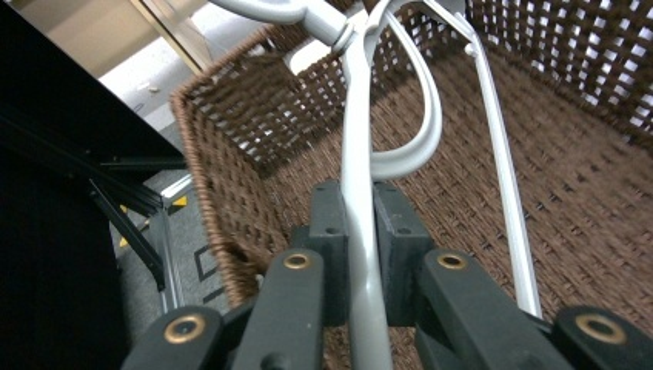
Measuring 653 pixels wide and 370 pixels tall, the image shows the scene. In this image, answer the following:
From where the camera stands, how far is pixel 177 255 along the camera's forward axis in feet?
4.386

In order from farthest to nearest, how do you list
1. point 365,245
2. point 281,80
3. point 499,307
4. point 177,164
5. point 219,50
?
point 219,50
point 177,164
point 281,80
point 365,245
point 499,307

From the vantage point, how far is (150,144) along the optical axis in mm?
1272

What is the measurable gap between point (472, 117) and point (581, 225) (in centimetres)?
11.5

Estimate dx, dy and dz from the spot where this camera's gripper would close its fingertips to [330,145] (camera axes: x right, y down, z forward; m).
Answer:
(-0.006, -0.046, 0.209)

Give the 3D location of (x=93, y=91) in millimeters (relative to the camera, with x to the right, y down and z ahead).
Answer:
(-697, -279, 988)

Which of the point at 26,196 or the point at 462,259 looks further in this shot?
the point at 26,196

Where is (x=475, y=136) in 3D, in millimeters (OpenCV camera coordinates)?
(122, -40, 274)

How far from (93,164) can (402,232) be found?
1.369m

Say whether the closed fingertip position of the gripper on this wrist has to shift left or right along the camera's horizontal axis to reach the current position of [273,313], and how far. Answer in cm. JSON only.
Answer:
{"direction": "left", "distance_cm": 1.8}

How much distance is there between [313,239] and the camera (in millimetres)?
75

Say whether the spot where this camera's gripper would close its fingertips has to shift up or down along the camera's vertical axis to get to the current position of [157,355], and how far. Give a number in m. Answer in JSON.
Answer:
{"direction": "down", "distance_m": 0.018}

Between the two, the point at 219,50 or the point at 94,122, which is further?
the point at 219,50

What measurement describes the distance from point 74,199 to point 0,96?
0.360m

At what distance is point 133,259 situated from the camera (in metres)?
1.348

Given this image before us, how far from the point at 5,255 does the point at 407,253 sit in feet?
3.716

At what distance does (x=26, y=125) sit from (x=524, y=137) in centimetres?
125.0

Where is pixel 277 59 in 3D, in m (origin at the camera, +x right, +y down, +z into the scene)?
(-0.039, -0.102, 0.270)

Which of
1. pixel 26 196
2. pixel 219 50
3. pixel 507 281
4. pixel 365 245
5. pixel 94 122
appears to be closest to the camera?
pixel 365 245

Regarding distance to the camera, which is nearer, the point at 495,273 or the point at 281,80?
the point at 495,273

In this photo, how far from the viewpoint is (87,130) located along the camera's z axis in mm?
1097

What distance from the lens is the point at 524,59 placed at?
27.8cm

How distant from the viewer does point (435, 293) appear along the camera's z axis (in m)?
0.064

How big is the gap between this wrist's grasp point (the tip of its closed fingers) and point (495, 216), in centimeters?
17.0

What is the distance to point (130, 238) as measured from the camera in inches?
45.75

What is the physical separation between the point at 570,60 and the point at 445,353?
0.263 metres

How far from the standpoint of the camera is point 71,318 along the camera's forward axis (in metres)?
0.940
